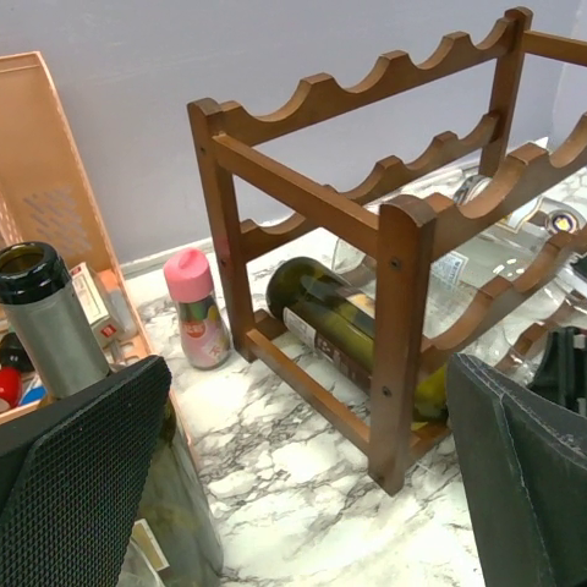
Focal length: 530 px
**Question:** With x increasing toward the image's left edge, which of the black cap at pixel column 26, row 269 or the wine bottle at pixel column 324, row 311 has the larger x?
**Answer:** The black cap

**Question:** If I flick the black cap at pixel column 26, row 269 sideways toward whichever left-or-right border of the image is closest, does it go left or right?
**Answer:** Left

**Question:** If a cloth is pulled across the picture starting from the right edge, which gets covered first: the wine bottle at pixel column 324, row 311 or the small pink-capped bottle at pixel column 187, row 269?
**Answer:** The wine bottle

**Question:** If a cord tied at the lens exactly reached the black cap at pixel column 26, row 269, would it be too short for the small pink-capped bottle at pixel column 187, row 269?
**Answer:** Yes

**Question:** If a lamp at the camera lit two equally pale objects, which would get more light, the wine bottle at pixel column 324, row 311 or the black cap at pixel column 26, row 269?
**Answer:** The black cap

